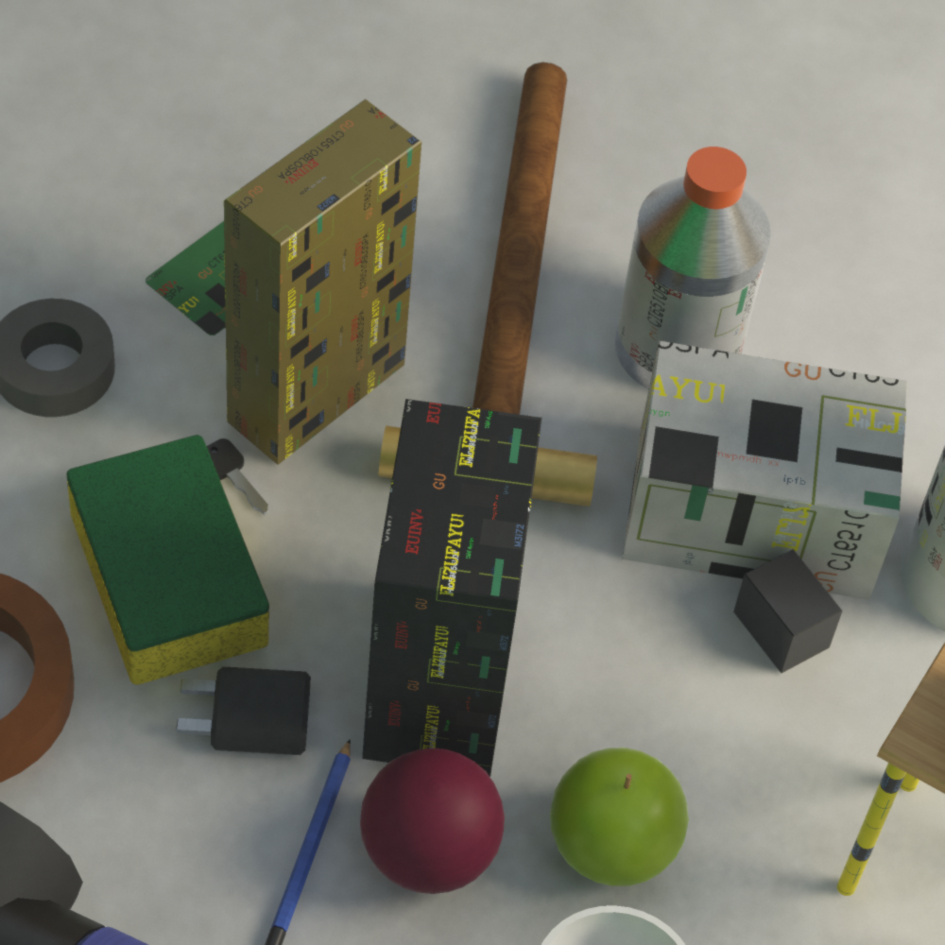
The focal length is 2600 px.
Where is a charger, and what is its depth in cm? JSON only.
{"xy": [252, 710], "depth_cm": 124.4}
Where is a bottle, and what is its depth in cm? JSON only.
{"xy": [693, 264], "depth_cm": 130.5}
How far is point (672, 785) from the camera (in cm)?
119.8
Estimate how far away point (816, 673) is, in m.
1.298
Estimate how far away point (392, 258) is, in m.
1.298
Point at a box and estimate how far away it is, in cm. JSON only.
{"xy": [449, 580], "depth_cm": 112.3}
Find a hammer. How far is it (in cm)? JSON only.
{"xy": [522, 286], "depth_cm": 139.4}
